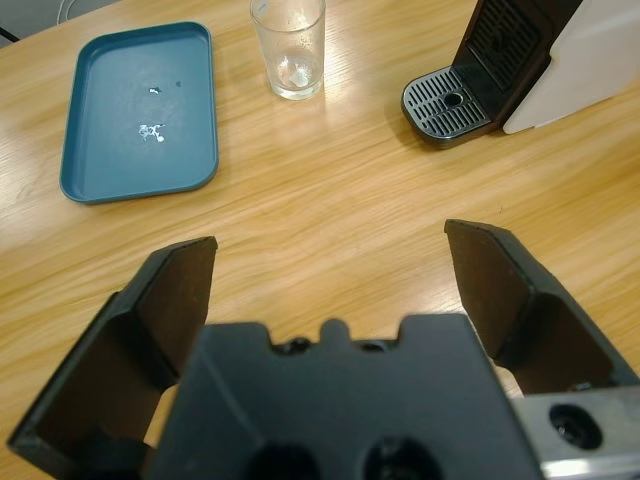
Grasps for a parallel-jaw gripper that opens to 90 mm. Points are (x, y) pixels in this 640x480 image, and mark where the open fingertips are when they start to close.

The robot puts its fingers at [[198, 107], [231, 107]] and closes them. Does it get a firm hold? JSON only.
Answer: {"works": true}

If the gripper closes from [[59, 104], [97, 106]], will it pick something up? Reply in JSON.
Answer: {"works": true}

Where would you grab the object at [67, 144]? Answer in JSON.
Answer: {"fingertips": [[64, 121], [87, 116]]}

